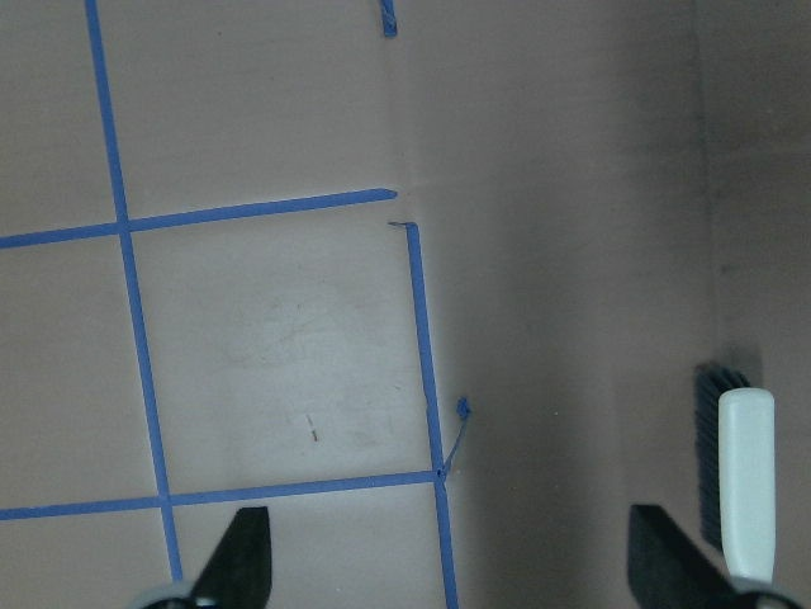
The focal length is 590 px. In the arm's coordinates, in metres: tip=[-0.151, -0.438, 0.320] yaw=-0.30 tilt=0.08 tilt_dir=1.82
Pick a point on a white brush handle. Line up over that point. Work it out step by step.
White brush handle: pixel (744, 409)
Spot straight below the gripper: (444, 359)
Offset right in the image ≈ 0.215 m
Offset up in the image ≈ -0.033 m
Image right, in the arm's axes = (cos(yaw), sin(yaw)) = (cos(-0.30), sin(-0.30)) = (0.955, -0.296)
Image up, in the arm's axes = (-sin(yaw), cos(yaw)) = (0.296, 0.955)
Move = offset right · image right + offset up · image up = 0.215 · (0.955, -0.296) + (-0.033) · (0.296, 0.955) = (0.196, -0.095) m
New position = tip + move = (-0.151, -0.438) + (0.196, -0.095) = (0.045, -0.533) m
Distance to move = √(0.196² + (-0.095)²) = 0.218 m
Lined up already (within 0.02 m)? 0.218 ≥ 0.02, so no
